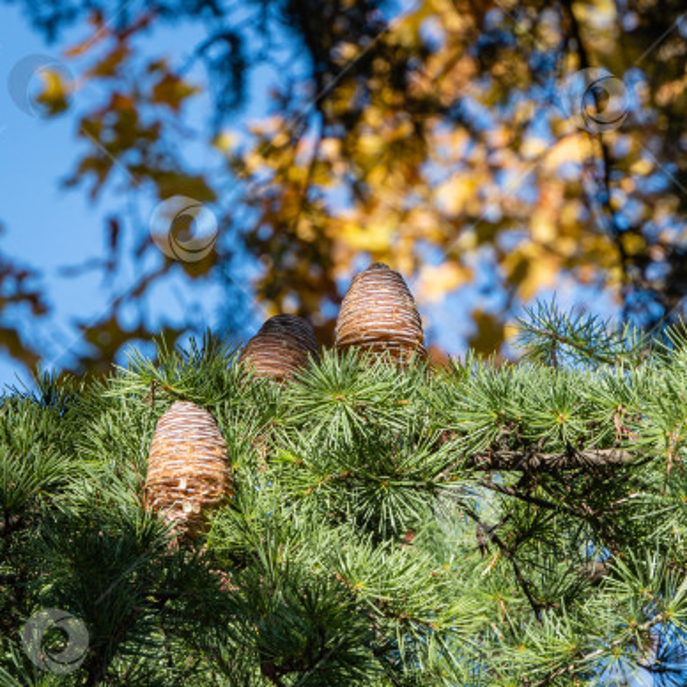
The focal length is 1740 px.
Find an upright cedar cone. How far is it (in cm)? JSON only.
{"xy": [186, 470], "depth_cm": 111.8}
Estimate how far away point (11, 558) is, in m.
1.127
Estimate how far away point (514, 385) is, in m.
1.146
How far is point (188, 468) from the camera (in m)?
1.119
